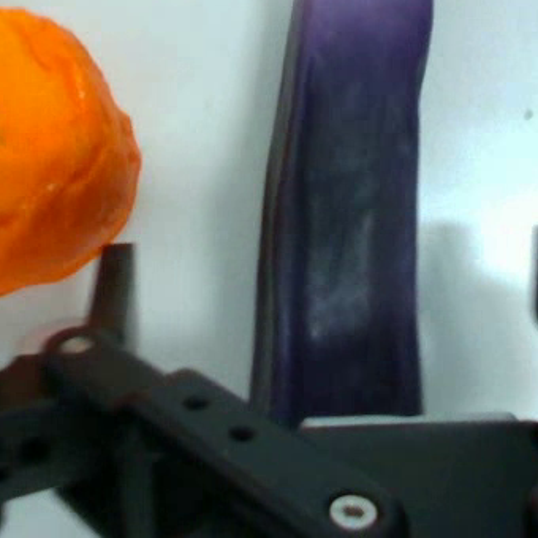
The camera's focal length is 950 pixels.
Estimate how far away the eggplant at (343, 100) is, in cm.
21.9
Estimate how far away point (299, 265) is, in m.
0.211
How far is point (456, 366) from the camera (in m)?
0.229
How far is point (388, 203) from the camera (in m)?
0.213
